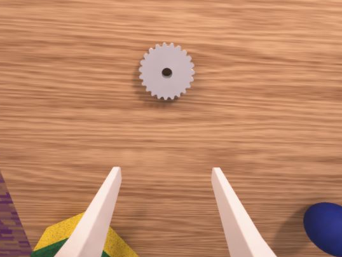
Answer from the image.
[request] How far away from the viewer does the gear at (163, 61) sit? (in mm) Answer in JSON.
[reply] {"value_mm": 152}
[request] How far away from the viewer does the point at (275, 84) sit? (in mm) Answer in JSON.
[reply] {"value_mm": 174}
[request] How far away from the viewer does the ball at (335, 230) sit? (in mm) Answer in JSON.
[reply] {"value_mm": 205}
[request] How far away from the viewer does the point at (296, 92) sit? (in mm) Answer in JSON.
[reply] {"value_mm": 178}
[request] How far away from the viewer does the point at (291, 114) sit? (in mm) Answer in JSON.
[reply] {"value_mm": 189}
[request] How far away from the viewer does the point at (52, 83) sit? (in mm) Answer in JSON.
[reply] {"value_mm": 167}
